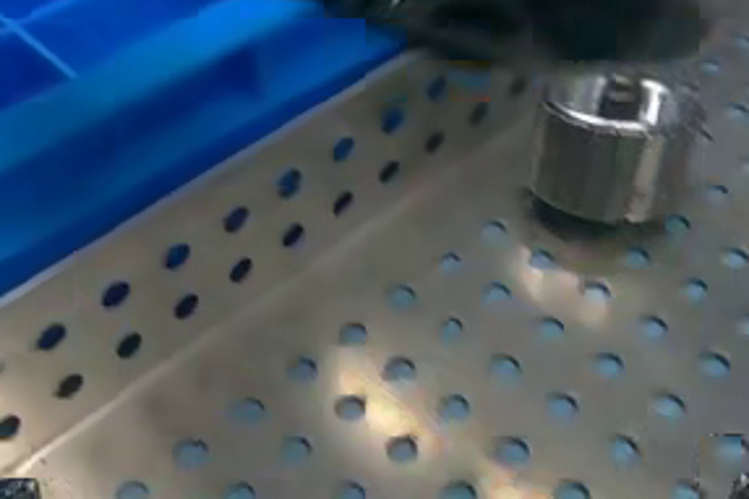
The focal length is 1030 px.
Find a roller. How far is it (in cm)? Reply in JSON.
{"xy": [614, 144], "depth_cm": 23.0}
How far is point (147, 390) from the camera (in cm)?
22.7
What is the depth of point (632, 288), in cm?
23.6
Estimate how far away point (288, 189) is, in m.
0.228
